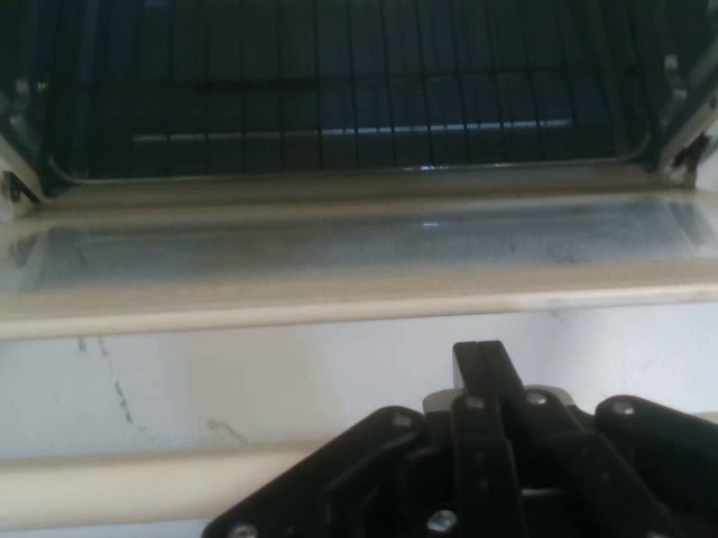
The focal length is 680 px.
What's the range from the camera to the point at column 486, row 83? -> approximately 475 mm
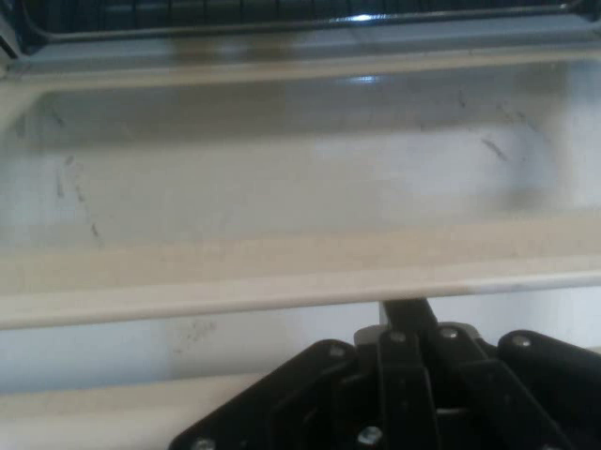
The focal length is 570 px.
What's the range from the camera to the point at column 519, row 172? -> approximately 384 mm
